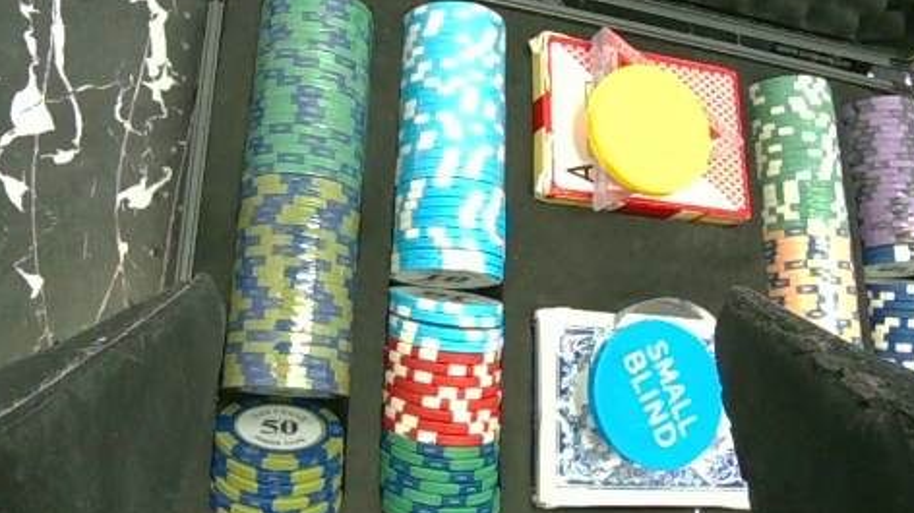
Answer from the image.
Q: the yellow disc at 645,115 how wide
Use inches. Roughly is fine. Answer in JSON.
A: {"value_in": 2}
Q: Give me the depth of the blue disc at 657,395. Use inches. Roughly is fine. Answer in JSON.
A: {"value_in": 11}
Q: Measure the blue disc at 657,395 to the yellow disc at 645,115, straight line. Use inches. Roughly is fine. Answer in JSON.
A: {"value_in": 4}
Q: Tell me the distance between the camera and the yellow disc at 645,115. Use inches. Roughly is fine. Answer in JSON.
A: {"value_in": 12}
